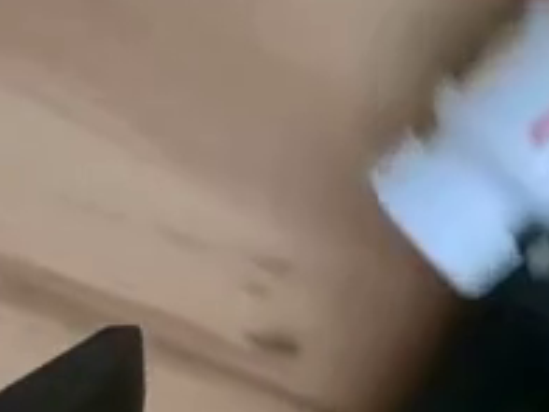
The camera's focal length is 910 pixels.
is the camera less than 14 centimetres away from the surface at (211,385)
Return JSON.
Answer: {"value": false}
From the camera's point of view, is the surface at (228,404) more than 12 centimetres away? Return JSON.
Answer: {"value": true}
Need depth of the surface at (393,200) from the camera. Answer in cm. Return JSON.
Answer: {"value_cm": 24}
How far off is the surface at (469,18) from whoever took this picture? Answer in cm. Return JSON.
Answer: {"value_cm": 26}
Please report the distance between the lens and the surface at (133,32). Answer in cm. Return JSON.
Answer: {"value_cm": 24}
